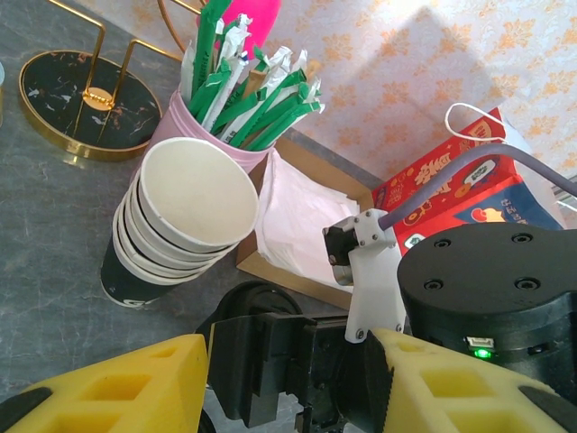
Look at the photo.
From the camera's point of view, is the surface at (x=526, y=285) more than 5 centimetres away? yes
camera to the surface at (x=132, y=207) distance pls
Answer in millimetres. 237 millimetres
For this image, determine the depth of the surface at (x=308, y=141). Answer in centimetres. 70.2 centimetres
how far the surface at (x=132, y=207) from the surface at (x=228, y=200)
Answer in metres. 0.079 metres
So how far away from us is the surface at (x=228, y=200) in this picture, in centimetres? 29.1 centimetres
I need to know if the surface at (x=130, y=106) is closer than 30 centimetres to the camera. no
